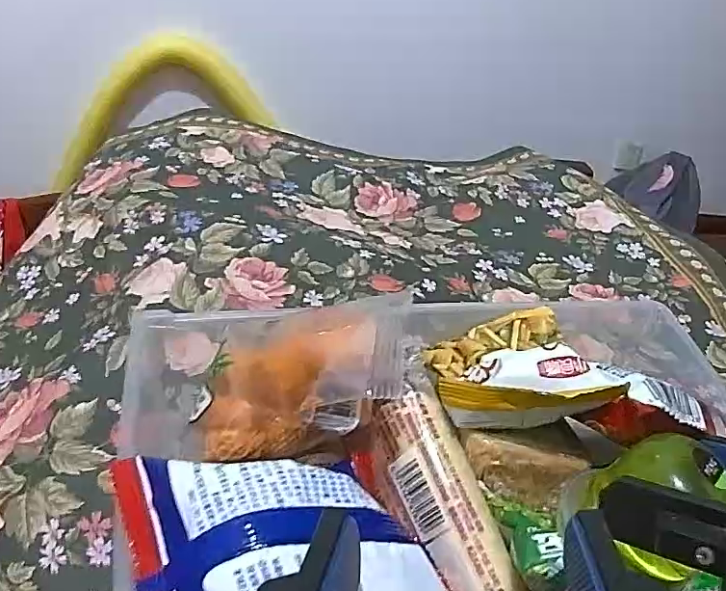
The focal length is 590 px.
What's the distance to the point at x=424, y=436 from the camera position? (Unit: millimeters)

199 millimeters

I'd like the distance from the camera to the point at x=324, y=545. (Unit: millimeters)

100 millimeters

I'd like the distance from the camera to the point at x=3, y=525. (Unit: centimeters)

21.8 centimeters

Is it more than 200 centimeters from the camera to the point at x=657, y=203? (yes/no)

No

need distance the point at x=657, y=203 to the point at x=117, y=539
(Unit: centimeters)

146.3 centimeters

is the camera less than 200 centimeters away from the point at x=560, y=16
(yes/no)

Yes

